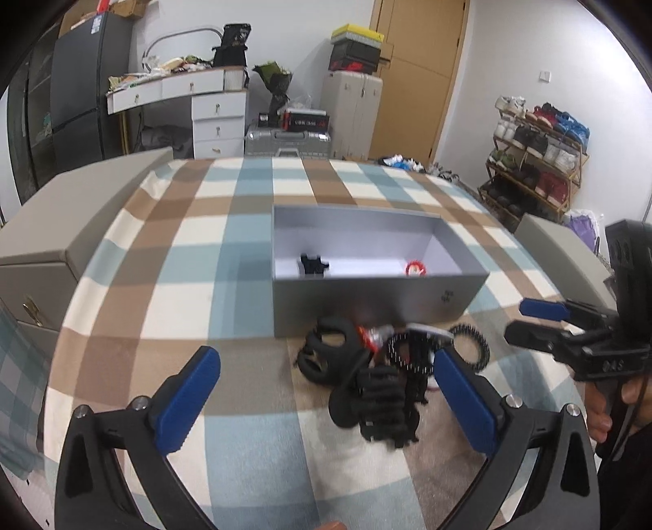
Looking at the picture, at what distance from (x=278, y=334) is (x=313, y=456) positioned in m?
0.091

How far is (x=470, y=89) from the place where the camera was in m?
1.469

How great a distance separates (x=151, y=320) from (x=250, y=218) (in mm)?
179

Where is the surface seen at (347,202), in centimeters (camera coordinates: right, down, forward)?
(3.3, -11.7, 37.6)

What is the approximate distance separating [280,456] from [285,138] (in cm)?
135.6

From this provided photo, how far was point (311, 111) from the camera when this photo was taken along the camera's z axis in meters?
1.123

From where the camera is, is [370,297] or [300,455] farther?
[370,297]

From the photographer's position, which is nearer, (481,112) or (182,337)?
(182,337)

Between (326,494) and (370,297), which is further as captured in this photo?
(370,297)

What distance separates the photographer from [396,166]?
3.588 feet

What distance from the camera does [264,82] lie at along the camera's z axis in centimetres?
130.7

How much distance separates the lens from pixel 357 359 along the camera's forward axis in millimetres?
136

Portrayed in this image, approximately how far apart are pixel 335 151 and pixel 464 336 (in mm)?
1513

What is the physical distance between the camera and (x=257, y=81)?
1.348 metres

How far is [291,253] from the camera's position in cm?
24.6

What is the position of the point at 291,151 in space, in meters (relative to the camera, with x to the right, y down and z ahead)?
(-0.188, -0.684, 1.222)

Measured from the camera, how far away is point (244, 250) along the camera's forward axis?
0.257 m

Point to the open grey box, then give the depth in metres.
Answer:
[367,302], 0.174 metres
